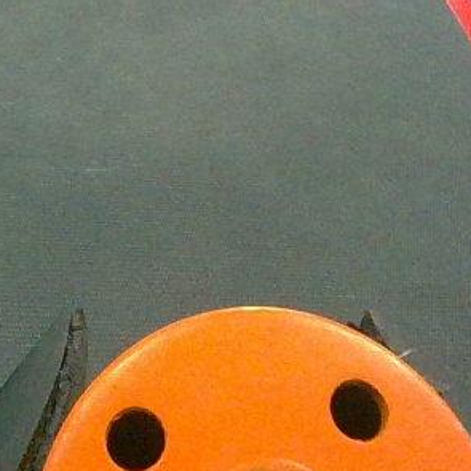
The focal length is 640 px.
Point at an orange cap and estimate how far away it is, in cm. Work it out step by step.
Location: (262, 433)
Opposite edges: (59, 433), (467, 433)
Apparent size = 467 - 59 = 408 px
True size ≈ 4.3 cm
Depth = focal length · true size / apparent size = 640 · 4.3 / 408 = 6.7 cm
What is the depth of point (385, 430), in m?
0.065
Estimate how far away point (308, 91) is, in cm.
41.1
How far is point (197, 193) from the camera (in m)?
0.334
